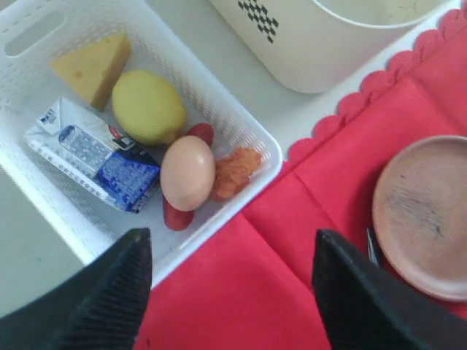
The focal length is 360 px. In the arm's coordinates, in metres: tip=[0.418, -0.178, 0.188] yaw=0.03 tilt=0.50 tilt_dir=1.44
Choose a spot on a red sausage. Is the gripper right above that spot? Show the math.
Red sausage: pixel (177, 220)
Spot straight below the gripper: (218, 230)
Gap right in the picture ≈ -0.030 m
Gap up in the picture ≈ 0.005 m
Picture right, in the arm's axes = (cos(yaw), sin(yaw)) = (cos(0.03), sin(0.03)) = (1.000, 0.030)
Picture up, in the arm's axes = (-sin(yaw), cos(yaw)) = (-0.030, 1.000)
Move = gap right × picture right + gap up × picture up = -0.030 × (1.000, 0.030) + 0.005 × (-0.030, 1.000) = (-0.030, 0.004) m
Target = tip + move = (0.418, -0.178) + (-0.030, 0.004) = (0.388, -0.174) m
Length of the move = √((-0.030)² + 0.004²) = 0.030 m
Lined up (within 0.02 m)? 0.030 ≥ 0.02, so no
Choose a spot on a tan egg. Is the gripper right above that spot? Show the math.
Tan egg: pixel (188, 164)
Spot straight below the gripper: (218, 230)
Gap right in the picture ≈ -0.021 m
Gap up in the picture ≈ 0.047 m
Picture right, in the arm's axes = (cos(yaw), sin(yaw)) = (cos(0.03), sin(0.03)) = (1.000, 0.030)
Picture up, in the arm's axes = (-sin(yaw), cos(yaw)) = (-0.030, 1.000)
Move = gap right × picture right + gap up × picture up = -0.021 × (1.000, 0.030) + 0.047 × (-0.030, 1.000) = (-0.022, 0.046) m
Target = tip + move = (0.418, -0.178) + (-0.022, 0.046) = (0.396, -0.132) m
Length of the move = √((-0.022)² + 0.046²) = 0.051 m
Lined up (within 0.02 m)? 0.051 ≥ 0.02, so no
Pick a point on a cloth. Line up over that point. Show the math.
Cloth: pixel (241, 294)
Spot straight below the gripper: (218, 230)
Gap right in the picture ≈ 0.023 m
Gap up in the picture ≈ -0.059 m
Picture right, in the arm's axes = (cos(yaw), sin(yaw)) = (cos(0.03), sin(0.03)) = (1.000, 0.030)
Picture up, in the arm's axes = (-sin(yaw), cos(yaw)) = (-0.030, 1.000)
Move = gap right × picture right + gap up × picture up = 0.023 × (1.000, 0.030) + (-0.059) × (-0.030, 1.000) = (0.025, -0.058) m
Target = tip + move = (0.418, -0.178) + (0.025, -0.058) = (0.443, -0.236) m
Length of the move = √(0.025² + (-0.058)²) = 0.063 m
Already lined up (within 0.02 m)? 0.063 ≥ 0.02, so no
